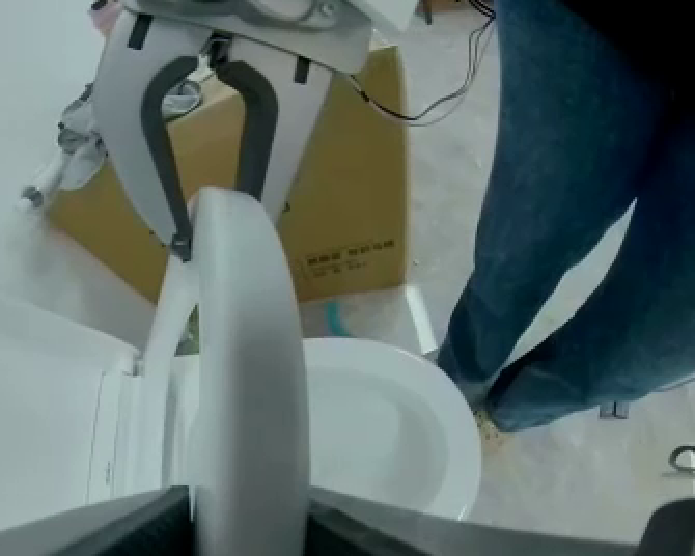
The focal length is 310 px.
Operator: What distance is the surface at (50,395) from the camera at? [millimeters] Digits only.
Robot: 285
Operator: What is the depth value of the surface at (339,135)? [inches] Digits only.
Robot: 22.5
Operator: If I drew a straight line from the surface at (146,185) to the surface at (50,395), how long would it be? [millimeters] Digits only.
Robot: 420
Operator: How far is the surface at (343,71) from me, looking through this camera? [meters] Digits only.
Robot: 0.136
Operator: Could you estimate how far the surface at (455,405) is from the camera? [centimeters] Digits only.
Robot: 38.4
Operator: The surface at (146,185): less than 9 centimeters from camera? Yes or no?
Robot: No.
